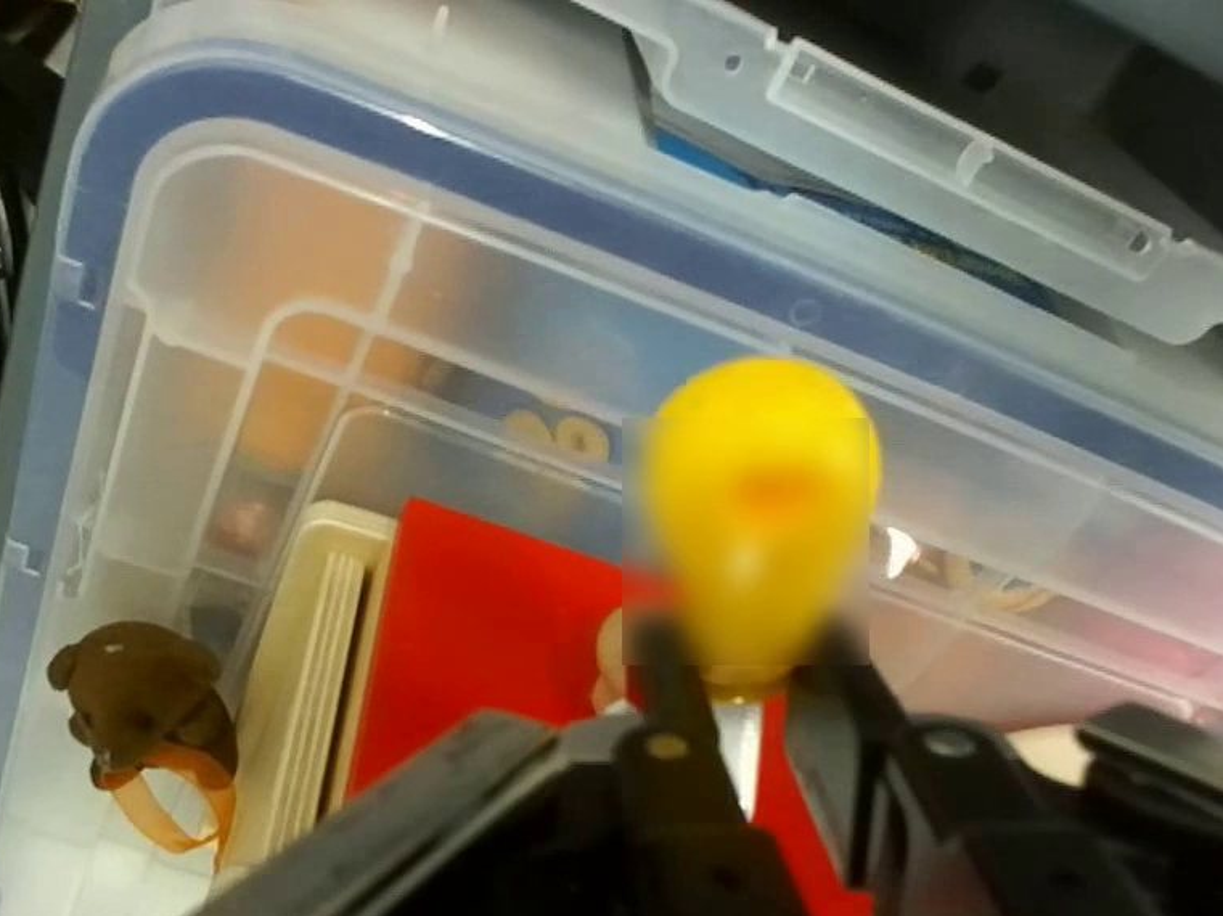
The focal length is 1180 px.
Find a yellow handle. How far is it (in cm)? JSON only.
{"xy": [762, 447], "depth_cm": 15.9}
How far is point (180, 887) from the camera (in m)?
0.42
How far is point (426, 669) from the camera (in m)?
0.23
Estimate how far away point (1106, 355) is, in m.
0.28
